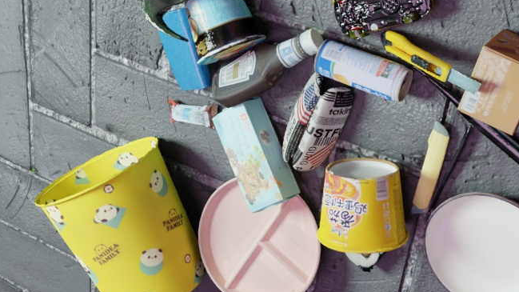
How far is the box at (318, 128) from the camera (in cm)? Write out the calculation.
Opposite edges: (335, 81), (295, 170)
Real span ~ 15.0 cm
Span in the image = sqrt((335 - 295)**2 + (170 - 81)**2) = 98 px
Focal length ~ 730 px
Distance from the camera = focal length * real span / span in the image = 730 * 15.0 / 98 = 111.7 cm
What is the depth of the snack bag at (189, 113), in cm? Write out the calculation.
Opposite edges: (169, 106), (218, 112)
Real span ~ 8.5 cm
Span in the image = sqrt((218 - 169)**2 + (112 - 106)**2) = 49 px
Distance from the camera = focal length * real span / span in the image = 730 * 8.5 / 49 = 126.6 cm
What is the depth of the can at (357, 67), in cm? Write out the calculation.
Opposite edges: (317, 54), (409, 87)
Real span ~ 14.0 cm
Span in the image = sqrt((409 - 317)**2 + (87 - 54)**2) = 98 px
Distance from the camera = focal length * real span / span in the image = 730 * 14.0 / 98 = 104.3 cm
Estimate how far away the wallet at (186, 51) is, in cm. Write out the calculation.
Opposite edges: (169, 9), (199, 89)
Real span ~ 13.8 cm
Span in the image = sqrt((199 - 169)**2 + (89 - 9)**2) = 85 px
Distance from the camera = focal length * real span / span in the image = 730 * 13.8 / 85 = 118.5 cm
